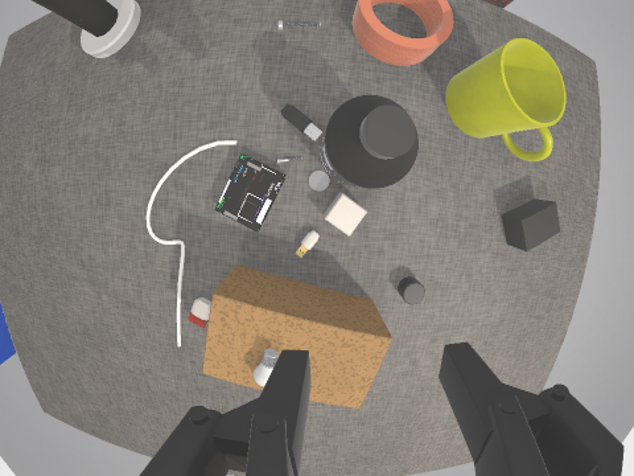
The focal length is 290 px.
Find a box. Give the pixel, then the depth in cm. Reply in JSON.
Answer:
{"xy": [295, 323], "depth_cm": 22.8}

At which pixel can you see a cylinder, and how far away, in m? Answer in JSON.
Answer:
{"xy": [411, 290], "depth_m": 0.295}

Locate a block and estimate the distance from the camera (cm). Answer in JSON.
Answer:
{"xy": [345, 213], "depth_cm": 26.9}

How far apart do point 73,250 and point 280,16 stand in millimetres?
391

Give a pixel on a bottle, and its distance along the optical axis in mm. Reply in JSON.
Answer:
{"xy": [378, 136], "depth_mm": 149}

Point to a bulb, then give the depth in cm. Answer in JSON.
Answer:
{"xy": [266, 366], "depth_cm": 21.8}

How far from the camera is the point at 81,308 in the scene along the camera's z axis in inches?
12.37

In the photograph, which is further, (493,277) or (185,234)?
(493,277)

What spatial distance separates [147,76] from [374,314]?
36.6 centimetres

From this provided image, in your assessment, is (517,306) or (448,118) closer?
(448,118)

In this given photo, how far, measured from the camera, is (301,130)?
269 mm

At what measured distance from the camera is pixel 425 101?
10.87 inches

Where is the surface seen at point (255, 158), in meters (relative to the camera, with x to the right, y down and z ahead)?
(-0.063, -0.081, 0.285)

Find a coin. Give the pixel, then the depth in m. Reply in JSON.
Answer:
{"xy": [318, 180], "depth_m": 0.289}

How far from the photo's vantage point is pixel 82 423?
0.36m

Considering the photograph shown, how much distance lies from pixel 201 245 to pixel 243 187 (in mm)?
85

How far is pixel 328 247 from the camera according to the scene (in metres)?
0.30

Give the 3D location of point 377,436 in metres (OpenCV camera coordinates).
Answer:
(0.089, 0.306, 0.367)

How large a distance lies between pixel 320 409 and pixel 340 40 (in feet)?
1.49

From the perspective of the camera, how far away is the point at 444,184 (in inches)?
11.61

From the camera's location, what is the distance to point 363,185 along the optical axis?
195 millimetres

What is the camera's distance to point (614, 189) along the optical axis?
36.31 inches

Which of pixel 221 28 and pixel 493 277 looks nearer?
pixel 221 28
